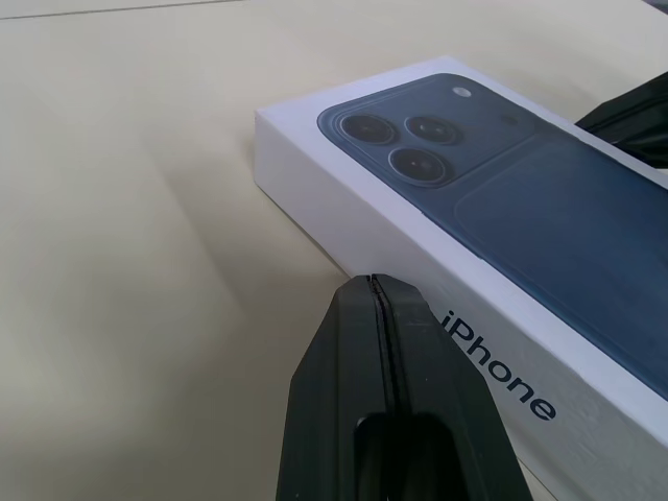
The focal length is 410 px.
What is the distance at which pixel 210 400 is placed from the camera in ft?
0.284

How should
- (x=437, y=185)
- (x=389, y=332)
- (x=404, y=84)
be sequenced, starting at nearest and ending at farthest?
(x=389, y=332), (x=437, y=185), (x=404, y=84)

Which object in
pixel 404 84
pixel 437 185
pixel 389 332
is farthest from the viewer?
pixel 404 84

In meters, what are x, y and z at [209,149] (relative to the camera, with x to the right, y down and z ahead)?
(-0.041, -0.033, 0.130)

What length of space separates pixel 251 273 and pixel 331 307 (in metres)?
0.032

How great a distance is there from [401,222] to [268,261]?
0.133ft

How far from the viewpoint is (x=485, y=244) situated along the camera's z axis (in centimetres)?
9.0

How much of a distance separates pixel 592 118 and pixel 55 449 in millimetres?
187

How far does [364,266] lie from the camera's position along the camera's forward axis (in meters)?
0.103

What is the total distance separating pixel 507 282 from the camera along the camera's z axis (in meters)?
0.084

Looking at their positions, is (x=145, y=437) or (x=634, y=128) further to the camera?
(x=634, y=128)

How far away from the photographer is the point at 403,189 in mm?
97

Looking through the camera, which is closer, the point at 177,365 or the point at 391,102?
the point at 177,365

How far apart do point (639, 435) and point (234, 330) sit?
0.273ft

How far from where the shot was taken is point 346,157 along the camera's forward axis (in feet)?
0.336

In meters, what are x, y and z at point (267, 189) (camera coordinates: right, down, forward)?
(-0.020, -0.019, 0.122)

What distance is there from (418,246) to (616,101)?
11.4 cm

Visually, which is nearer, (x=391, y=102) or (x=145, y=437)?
(x=145, y=437)

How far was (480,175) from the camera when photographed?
108 mm

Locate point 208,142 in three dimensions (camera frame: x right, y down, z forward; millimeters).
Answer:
(-42, -36, 132)

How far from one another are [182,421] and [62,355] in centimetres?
3.0

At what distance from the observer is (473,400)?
0.063m

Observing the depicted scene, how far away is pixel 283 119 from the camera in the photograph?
108mm
